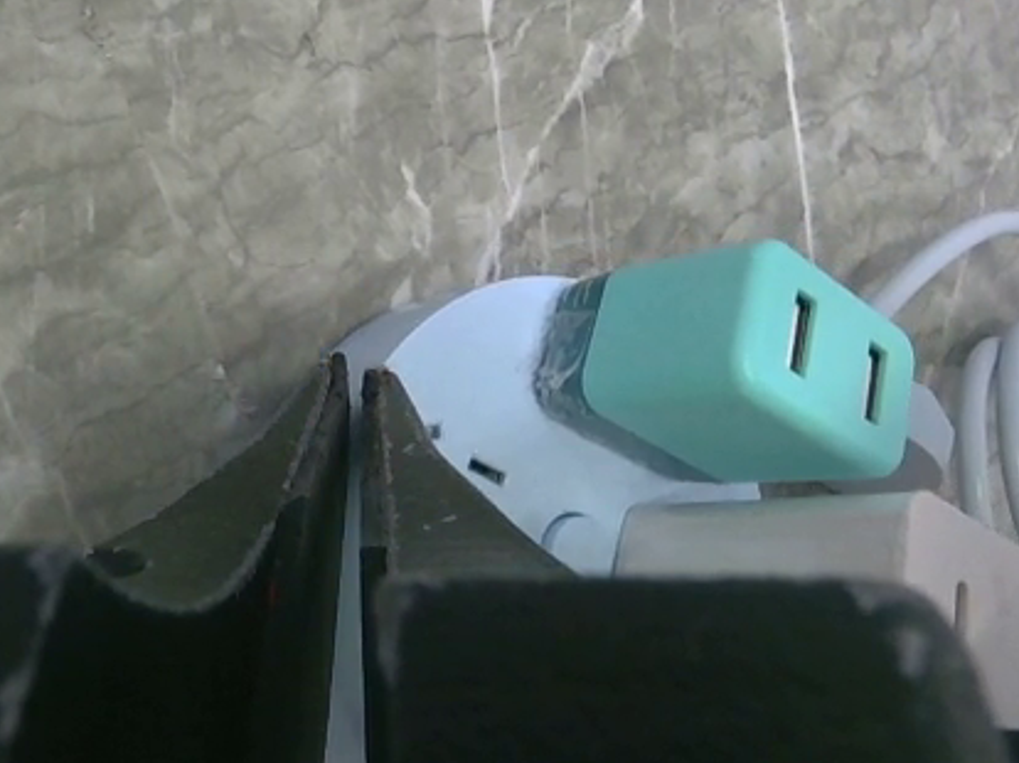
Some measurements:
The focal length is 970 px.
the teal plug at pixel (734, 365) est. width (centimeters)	5.7
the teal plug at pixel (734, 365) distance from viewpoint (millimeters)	123
